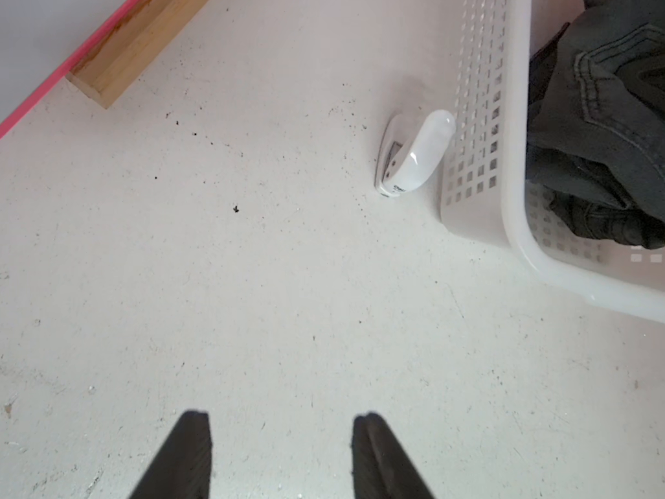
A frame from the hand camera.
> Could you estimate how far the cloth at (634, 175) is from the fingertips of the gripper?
30.0 cm
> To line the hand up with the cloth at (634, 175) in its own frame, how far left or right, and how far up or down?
23.0 cm right, 2.9 cm down
